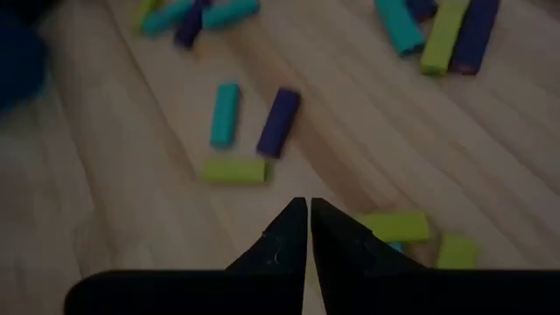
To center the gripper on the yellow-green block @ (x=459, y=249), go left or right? right
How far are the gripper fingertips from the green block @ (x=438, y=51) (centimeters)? 23.7
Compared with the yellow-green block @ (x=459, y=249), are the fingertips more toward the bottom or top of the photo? top
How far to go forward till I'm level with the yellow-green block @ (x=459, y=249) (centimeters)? 8.3
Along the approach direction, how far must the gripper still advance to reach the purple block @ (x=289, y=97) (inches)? 8.1
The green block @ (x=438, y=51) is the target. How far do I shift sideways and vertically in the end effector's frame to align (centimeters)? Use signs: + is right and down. [13.6, -5.9]
